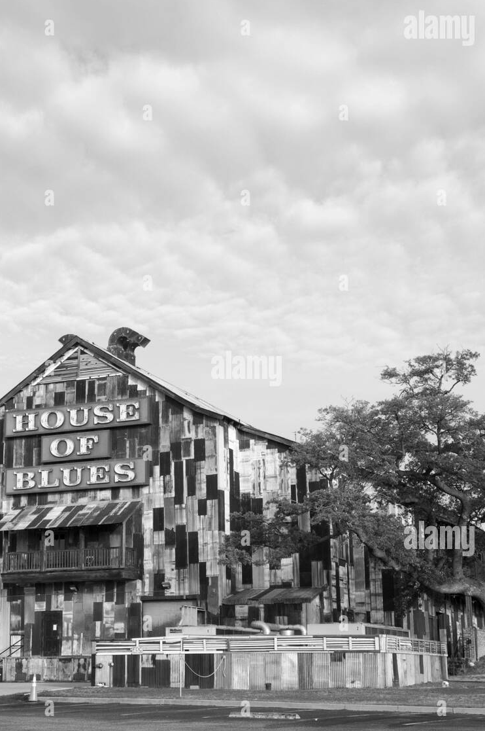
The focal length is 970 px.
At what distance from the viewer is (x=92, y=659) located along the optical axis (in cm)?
4189

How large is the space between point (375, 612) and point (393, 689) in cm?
1865

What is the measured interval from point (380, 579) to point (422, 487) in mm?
9201

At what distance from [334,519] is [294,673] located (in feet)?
23.3

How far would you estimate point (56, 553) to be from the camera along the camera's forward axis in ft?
155

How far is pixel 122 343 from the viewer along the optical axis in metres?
53.2

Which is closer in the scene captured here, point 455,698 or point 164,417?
point 455,698

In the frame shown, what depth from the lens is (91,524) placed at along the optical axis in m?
46.3

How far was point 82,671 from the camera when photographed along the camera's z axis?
141ft

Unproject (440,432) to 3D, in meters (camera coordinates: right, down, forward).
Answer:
(8.16, 2.77, 39.99)

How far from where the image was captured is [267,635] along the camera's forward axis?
34279mm

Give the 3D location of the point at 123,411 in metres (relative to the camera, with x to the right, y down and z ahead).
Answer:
(-6.00, 2.34, 49.00)

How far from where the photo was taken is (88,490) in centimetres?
4875

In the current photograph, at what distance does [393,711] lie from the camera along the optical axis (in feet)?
76.5

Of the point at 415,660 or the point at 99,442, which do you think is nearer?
the point at 415,660

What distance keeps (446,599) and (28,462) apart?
24.2 metres

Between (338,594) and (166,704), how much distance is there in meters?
20.1

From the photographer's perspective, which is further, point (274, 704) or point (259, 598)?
point (259, 598)

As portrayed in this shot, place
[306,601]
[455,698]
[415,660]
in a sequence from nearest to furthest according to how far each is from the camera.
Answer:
[455,698]
[415,660]
[306,601]

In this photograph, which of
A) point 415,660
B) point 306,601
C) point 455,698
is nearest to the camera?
point 455,698

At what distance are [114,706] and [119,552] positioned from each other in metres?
19.7

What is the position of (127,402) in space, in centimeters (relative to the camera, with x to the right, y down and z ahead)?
(-580, 188, 4902)

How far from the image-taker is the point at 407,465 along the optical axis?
40.4 m
